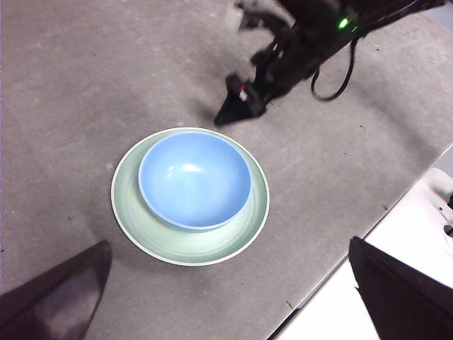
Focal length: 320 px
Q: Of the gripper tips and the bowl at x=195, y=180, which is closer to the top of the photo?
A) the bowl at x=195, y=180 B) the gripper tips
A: A
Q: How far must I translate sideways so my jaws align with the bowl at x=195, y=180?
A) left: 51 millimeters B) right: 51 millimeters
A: A
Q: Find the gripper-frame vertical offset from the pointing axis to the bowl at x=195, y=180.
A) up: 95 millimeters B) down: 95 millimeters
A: B
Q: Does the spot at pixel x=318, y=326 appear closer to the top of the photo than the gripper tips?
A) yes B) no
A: B
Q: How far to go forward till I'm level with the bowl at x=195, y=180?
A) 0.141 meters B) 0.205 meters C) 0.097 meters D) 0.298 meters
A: D
